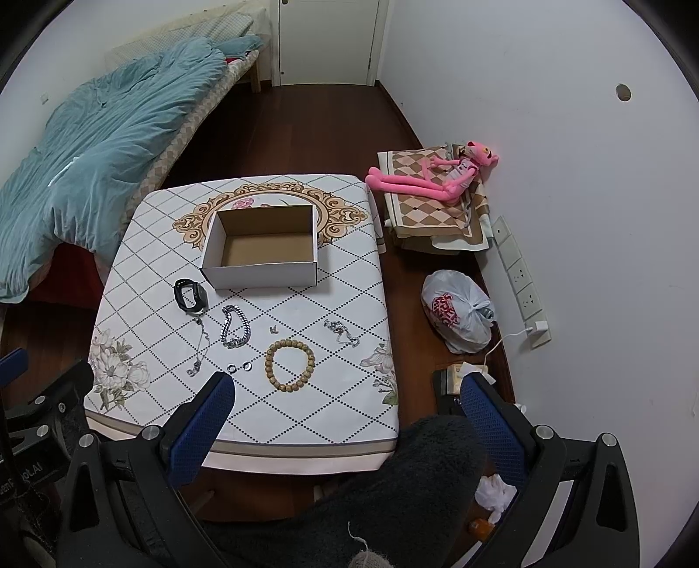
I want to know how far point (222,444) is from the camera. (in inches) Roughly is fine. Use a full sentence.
Measured from the camera, point (222,444) is 12 inches away.
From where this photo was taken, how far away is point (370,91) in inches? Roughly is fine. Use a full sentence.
From the viewpoint of this photo, point (370,91) is 73 inches away.
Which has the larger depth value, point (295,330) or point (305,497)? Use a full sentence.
Comparing how far point (295,330) and point (305,497) are from the camera, the farther is point (305,497).
